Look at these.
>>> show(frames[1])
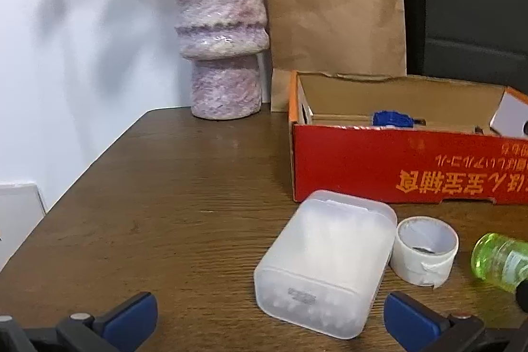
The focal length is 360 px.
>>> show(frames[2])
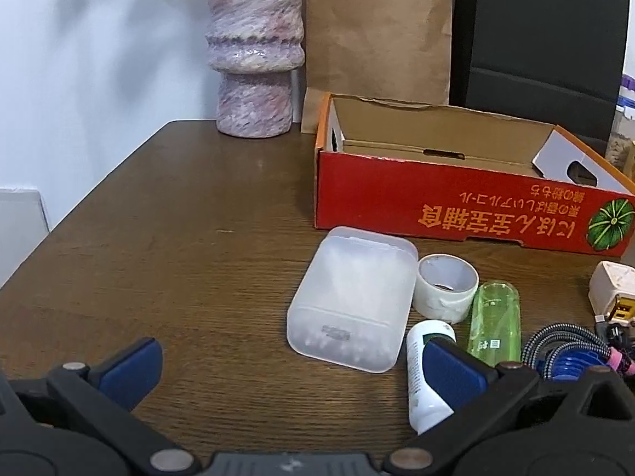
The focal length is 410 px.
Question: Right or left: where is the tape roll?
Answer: right

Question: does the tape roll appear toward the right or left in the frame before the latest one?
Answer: right

